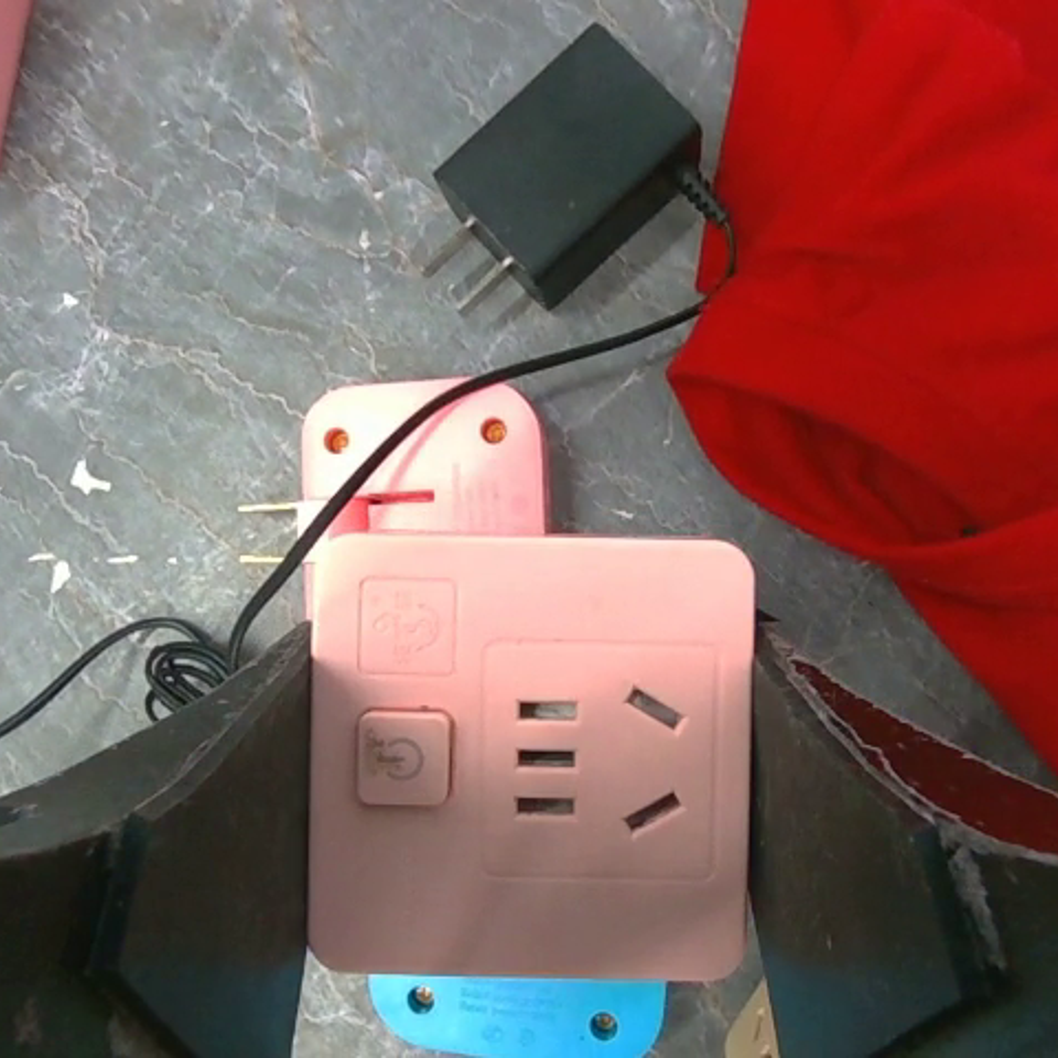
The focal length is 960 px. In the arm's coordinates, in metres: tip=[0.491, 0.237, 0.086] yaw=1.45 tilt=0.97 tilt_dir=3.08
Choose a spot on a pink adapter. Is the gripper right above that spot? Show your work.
Pink adapter: pixel (532, 660)
Where the gripper would land: (534, 639)
Error right in the image ≈ 0.002 m
Error up in the image ≈ -0.002 m
Image right, in the arm's axes = (cos(yaw), sin(yaw)) = (cos(1.45), sin(1.45)) = (0.121, 0.993)
Image up, in the arm's axes = (-sin(yaw), cos(yaw)) = (-0.993, 0.121)
Move = error right × image right + error up × image up = 0.002 × (0.121, 0.993) + (-0.002) × (-0.993, 0.121) = (0.002, 0.002) m
Target = tip + move = (0.491, 0.237) + (0.002, 0.002) = (0.493, 0.239) m
Length of the move = √(0.002² + 0.002²) = 0.003 m
Lined up (within 0.02 m)? 0.003 < 0.02, so yes
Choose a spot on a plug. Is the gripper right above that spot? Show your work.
Plug: pixel (571, 166)
Where the gripper would land: (534, 639)
Error right in the image ≈ 0.004 m
Error up in the image ≈ 0.097 m
Image right, in the arm's axes = (cos(yaw), sin(yaw)) = (cos(1.45), sin(1.45)) = (0.121, 0.993)
Image up, in the arm's axes = (-sin(yaw), cos(yaw)) = (-0.993, 0.121)
Move = error right × image right + error up × image up = 0.004 × (0.121, 0.993) + 0.097 × (-0.993, 0.121) = (-0.096, 0.016) m
Target = tip + move = (0.491, 0.237) + (-0.096, 0.016) = (0.395, 0.253) m
Length of the move = √((-0.096)² + 0.016²) = 0.097 m
Lined up (within 0.02 m)? 0.097 ≥ 0.02, so no
